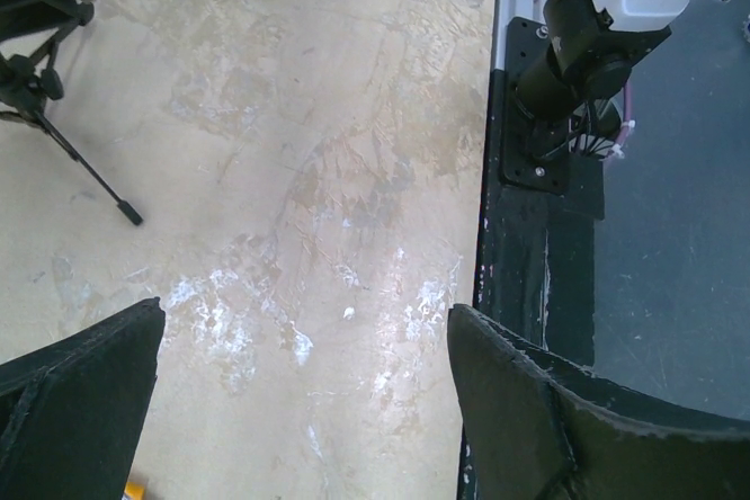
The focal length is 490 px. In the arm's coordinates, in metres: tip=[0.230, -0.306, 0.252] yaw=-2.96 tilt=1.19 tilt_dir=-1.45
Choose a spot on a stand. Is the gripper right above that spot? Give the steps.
Stand: at (10, 86)
Where the gripper would land: (266, 370)
Error right in the image ≈ -0.178 m
Error up in the image ≈ 0.168 m
Image right, in the arm's axes = (cos(yaw), sin(yaw)) = (cos(-2.96), sin(-2.96)) = (-0.984, -0.181)
Image up, in the arm's axes = (-sin(yaw), cos(yaw)) = (0.181, -0.984)
Move = error right × image right + error up × image up = -0.178 × (-0.984, -0.181) + 0.168 × (0.181, -0.984) = (0.206, -0.133) m
Goal = tip + move = (0.230, -0.306) + (0.206, -0.133) = (0.436, -0.439) m
Distance to move = √(0.206² + (-0.133)²) = 0.245 m
Lined up (within 0.02 m)? 0.245 ≥ 0.02, so no
